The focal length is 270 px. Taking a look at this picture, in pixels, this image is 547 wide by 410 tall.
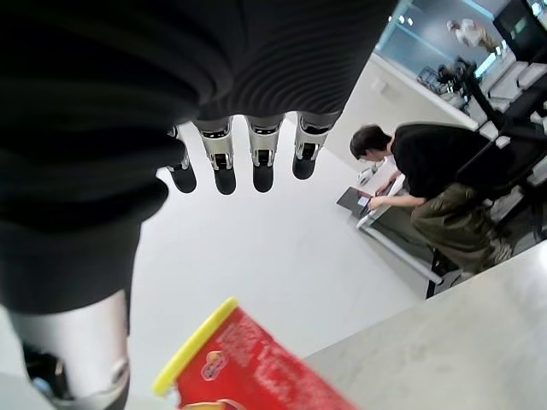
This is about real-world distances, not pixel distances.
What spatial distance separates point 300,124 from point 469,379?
304 millimetres

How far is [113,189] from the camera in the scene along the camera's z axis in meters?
0.054

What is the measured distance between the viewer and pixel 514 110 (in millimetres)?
1194

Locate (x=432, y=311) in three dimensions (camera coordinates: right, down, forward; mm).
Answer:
(243, 131, 381)

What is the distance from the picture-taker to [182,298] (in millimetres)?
905

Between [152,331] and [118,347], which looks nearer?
[118,347]

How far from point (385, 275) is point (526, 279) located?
47.32 inches

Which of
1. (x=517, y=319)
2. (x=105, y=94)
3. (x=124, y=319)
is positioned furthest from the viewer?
(x=517, y=319)

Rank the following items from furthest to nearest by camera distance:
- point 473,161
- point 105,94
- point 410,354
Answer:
point 473,161, point 410,354, point 105,94

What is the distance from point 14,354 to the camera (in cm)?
65.4

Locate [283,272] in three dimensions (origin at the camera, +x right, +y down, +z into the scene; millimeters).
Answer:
(97, 232, 1142)

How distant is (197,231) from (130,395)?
54.9 cm

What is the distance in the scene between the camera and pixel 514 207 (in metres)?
1.340

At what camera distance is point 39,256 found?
0.051 metres

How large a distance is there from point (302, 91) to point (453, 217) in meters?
1.566

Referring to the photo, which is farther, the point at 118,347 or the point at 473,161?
the point at 473,161

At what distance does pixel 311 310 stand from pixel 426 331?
79.3 cm

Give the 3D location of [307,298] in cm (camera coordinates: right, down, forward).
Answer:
(19.8, 33.9, 113.9)

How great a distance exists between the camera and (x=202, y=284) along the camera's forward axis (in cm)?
95.8

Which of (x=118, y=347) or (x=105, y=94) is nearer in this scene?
(x=105, y=94)

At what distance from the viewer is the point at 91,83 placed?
44mm

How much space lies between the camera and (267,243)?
117.7 centimetres

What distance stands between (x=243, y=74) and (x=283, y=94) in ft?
0.045
